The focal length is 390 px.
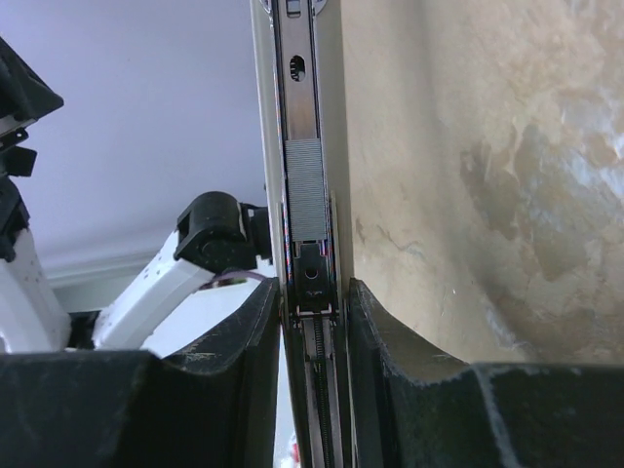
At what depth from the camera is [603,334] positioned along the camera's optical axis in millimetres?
96

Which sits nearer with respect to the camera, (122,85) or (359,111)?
(359,111)

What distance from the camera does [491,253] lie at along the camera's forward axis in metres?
0.136

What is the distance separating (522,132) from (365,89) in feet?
0.451

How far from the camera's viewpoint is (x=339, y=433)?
14.7cm

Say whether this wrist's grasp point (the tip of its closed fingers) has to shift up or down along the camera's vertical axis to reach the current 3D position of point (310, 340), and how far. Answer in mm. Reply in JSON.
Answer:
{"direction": "down", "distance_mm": 18}

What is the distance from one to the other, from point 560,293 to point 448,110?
79mm

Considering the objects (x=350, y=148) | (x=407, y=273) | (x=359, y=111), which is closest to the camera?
(x=407, y=273)

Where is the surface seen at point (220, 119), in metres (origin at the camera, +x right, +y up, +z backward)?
(-0.172, 0.209, -0.664)

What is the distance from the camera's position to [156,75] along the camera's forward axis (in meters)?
0.594

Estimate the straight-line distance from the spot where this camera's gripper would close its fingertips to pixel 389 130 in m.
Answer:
0.103

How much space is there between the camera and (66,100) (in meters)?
0.586

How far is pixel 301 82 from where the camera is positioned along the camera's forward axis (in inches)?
4.97

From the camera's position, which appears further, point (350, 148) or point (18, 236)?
point (18, 236)

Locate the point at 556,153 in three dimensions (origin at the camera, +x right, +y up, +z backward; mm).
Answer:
(63, 23, -100)

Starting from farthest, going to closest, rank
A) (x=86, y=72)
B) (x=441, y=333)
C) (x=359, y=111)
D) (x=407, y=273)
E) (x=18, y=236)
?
(x=86, y=72) → (x=18, y=236) → (x=359, y=111) → (x=407, y=273) → (x=441, y=333)

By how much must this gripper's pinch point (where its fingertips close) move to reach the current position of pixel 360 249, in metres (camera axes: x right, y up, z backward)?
(0.033, 0.011, -0.155)

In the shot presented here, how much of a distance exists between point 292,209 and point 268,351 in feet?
0.173

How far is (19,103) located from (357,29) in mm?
220

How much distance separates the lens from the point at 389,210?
226 millimetres

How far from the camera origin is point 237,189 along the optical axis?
0.762 m

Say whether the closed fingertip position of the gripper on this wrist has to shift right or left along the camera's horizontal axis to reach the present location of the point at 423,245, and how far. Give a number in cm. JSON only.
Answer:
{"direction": "right", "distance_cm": 5.3}

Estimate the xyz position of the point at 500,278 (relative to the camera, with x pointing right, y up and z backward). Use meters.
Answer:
(0.063, -0.013, -0.133)

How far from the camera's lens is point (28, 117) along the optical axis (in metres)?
0.256

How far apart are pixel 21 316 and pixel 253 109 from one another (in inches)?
17.75

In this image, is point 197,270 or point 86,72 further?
point 86,72

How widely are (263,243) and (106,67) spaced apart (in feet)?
1.284
